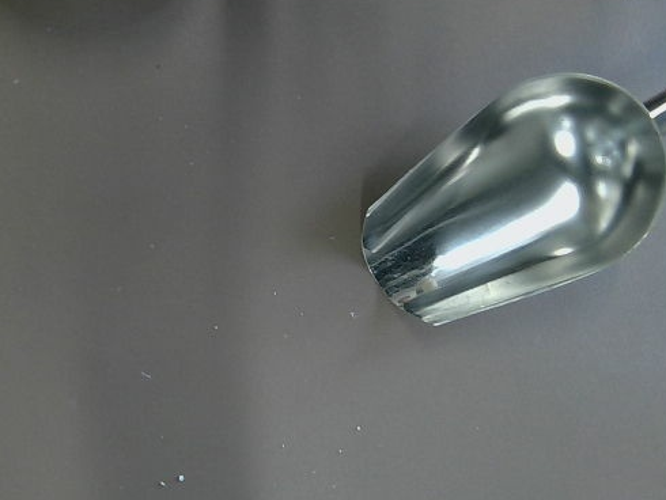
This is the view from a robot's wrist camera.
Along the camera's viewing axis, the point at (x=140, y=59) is 338 mm out.
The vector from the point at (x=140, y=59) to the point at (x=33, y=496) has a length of 249 mm.
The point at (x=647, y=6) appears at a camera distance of 348 mm.
